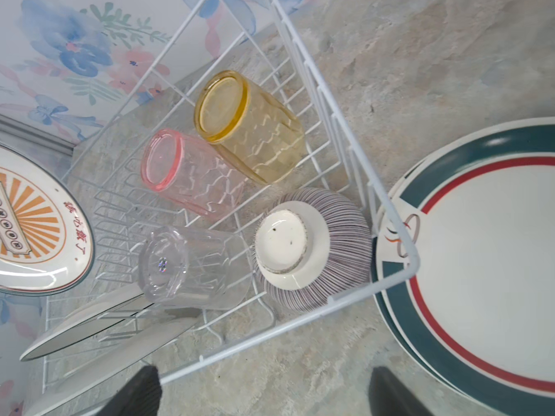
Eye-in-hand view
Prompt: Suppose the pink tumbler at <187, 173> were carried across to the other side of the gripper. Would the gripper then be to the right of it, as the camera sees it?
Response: no

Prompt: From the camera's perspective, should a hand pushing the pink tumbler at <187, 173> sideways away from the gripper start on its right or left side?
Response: right

